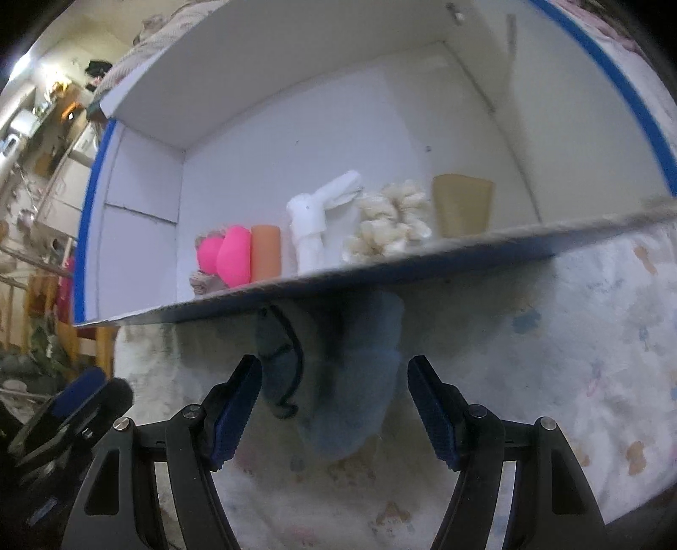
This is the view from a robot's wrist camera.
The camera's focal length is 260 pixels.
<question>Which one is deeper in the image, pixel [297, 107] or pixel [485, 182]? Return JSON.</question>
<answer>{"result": "pixel [297, 107]"}</answer>
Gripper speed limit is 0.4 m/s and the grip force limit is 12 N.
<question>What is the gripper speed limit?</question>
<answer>The gripper speed limit is 0.4 m/s.</answer>
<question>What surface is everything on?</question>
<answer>Everything is on a pale fabric with a faded print.</answer>
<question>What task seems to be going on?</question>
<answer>Putting small items into a box, or taking them out</answer>
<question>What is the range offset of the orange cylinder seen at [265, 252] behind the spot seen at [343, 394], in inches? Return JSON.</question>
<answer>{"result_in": 2.5}</answer>
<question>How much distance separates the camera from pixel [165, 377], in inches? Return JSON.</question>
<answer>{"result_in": 8.5}</answer>
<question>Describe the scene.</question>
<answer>An open white box with blue edges sits on a pale printed cloth, holding a row of small items in pink, orange, white, cream and tan. A soft blue-grey item lies in front of it, between two black gripper fingers. A cluttered room is visible at the upper left.</answer>
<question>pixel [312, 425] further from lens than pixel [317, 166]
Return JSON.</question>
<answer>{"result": false}</answer>
